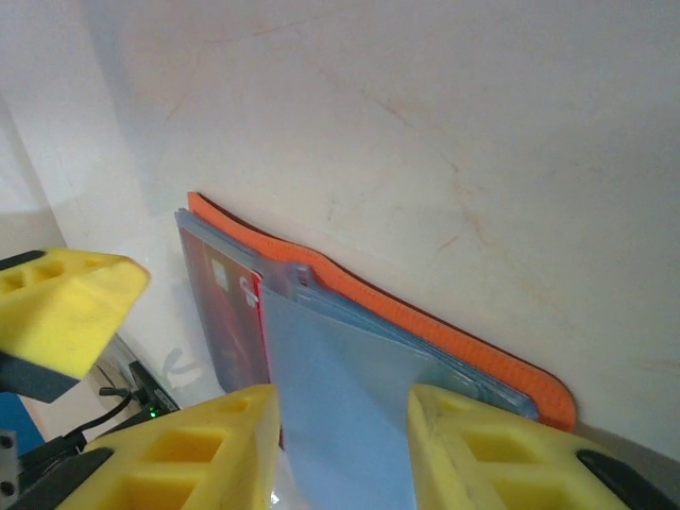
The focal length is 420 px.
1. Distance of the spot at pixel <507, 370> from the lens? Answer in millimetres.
Approximately 81 mm.
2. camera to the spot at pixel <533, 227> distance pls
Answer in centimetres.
The spot at pixel <533, 227> sits about 6.8 cm away.
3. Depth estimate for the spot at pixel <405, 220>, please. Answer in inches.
The spot at pixel <405, 220> sits about 3.5 in away.
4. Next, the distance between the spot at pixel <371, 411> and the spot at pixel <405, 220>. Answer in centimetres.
Just about 5.5 cm.
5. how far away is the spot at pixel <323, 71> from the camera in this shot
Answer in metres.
About 0.090 m from the camera.
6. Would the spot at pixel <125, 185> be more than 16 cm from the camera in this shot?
yes
